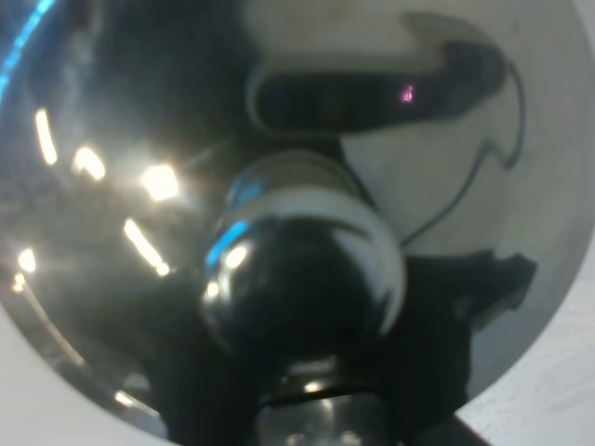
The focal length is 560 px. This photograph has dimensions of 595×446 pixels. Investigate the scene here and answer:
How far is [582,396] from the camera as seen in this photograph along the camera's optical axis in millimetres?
226

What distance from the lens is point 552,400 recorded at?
0.227 metres

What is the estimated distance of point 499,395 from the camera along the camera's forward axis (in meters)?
0.225

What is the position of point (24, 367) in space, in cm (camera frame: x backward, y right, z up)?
(-21.8, -10.5, -5.5)

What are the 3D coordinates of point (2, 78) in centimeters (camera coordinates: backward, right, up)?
(-16.3, -8.5, 4.1)

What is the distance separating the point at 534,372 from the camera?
22.0 centimetres

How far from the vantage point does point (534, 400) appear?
22.7 centimetres

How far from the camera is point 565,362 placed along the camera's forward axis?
21.8cm

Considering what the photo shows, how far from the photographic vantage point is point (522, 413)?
0.755 feet

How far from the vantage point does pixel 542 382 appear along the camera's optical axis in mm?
223

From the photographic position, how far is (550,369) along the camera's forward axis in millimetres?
220
